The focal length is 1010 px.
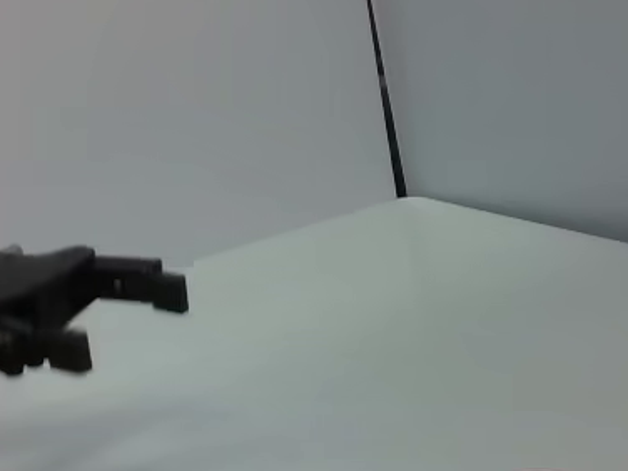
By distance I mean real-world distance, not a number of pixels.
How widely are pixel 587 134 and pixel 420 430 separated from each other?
0.345 m

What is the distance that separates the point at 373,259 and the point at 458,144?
15.7 centimetres

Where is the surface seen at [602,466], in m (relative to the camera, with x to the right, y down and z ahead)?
(0.136, 0.109, 0.474)

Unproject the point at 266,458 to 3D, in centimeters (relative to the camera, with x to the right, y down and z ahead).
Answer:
(-2.6, 12.1, 54.3)

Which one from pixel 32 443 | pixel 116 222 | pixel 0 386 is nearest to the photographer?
pixel 32 443

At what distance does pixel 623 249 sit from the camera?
0.769 m

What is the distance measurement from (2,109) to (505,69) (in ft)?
1.377

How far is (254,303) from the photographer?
80.6 centimetres

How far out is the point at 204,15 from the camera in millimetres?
916

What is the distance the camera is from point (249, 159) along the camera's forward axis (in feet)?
3.158

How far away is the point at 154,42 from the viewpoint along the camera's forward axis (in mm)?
900

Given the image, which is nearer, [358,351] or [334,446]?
[334,446]

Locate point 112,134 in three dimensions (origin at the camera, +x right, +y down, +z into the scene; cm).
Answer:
(-17.7, -8.9, 90.0)

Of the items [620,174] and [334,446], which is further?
[620,174]

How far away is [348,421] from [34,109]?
0.447 meters

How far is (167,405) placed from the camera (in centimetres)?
63.8

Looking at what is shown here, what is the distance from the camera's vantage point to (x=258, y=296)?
0.819 meters

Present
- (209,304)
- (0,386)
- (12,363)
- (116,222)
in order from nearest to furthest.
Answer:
(12,363) → (0,386) → (209,304) → (116,222)

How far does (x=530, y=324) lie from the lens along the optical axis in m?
0.659

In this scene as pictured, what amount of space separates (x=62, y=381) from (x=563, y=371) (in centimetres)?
34.9

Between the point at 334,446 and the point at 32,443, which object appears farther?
the point at 32,443

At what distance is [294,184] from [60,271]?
1.611 feet

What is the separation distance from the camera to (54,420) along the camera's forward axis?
2.124ft
